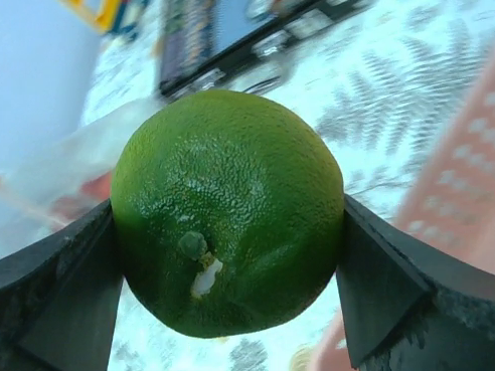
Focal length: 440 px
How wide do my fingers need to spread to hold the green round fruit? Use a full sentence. The span of the green round fruit from edge to edge is 62 mm.
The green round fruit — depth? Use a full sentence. The camera depth at the green round fruit is 106 mm.
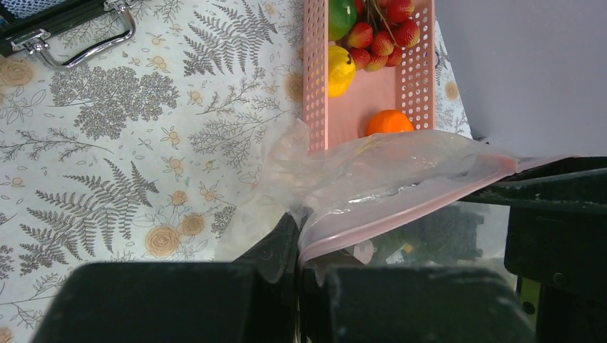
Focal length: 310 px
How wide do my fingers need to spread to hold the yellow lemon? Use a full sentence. The span of the yellow lemon from edge to edge is 39 mm.
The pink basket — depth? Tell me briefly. The camera depth at the pink basket is 559 mm.
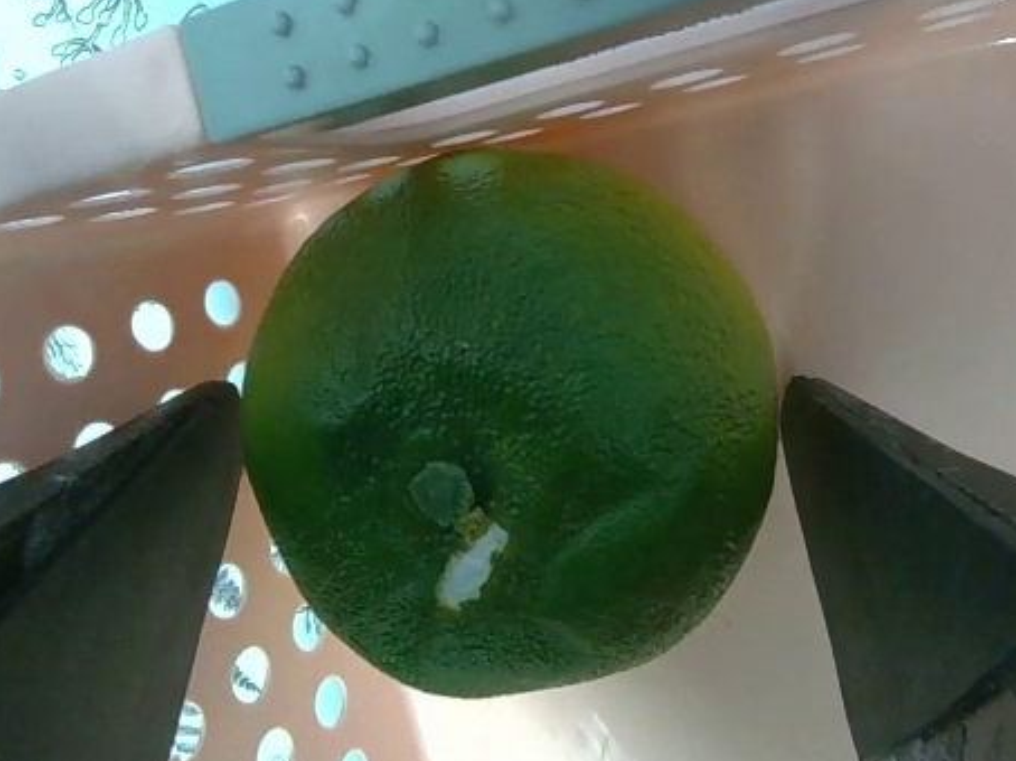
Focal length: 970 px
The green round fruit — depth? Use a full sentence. The camera depth at the green round fruit is 113 mm.
